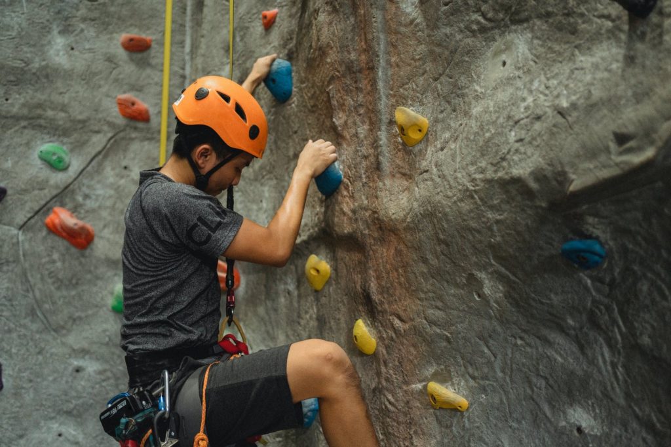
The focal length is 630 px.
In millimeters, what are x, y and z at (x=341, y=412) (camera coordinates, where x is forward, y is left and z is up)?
(1676, -17, -506)

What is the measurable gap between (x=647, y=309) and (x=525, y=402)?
0.42m

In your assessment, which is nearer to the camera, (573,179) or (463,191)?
(573,179)

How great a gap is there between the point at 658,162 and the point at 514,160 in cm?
33

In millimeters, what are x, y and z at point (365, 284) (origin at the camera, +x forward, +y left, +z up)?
(2016, -96, -197)

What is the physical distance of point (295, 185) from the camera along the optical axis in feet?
6.32

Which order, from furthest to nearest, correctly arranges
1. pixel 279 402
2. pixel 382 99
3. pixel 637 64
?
pixel 382 99, pixel 279 402, pixel 637 64

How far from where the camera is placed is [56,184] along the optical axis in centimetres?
272

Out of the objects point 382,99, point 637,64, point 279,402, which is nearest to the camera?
point 637,64

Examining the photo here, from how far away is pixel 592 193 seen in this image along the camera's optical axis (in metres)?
1.40

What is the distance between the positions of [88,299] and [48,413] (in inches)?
20.2

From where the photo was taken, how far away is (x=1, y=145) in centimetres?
265

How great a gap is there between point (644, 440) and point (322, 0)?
5.33 feet

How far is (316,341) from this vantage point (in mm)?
1678

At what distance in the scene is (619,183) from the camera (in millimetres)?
1362

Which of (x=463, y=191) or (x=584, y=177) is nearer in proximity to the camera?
(x=584, y=177)

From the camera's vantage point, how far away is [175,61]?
2.91 m

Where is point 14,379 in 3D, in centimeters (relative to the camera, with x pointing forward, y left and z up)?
(266, 137, -66)

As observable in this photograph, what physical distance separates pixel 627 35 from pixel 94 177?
2.23m

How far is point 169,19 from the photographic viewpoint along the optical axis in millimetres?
2766

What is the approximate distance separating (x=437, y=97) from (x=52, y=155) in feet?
5.77

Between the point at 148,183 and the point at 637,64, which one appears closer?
the point at 637,64

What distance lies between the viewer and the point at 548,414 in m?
1.58
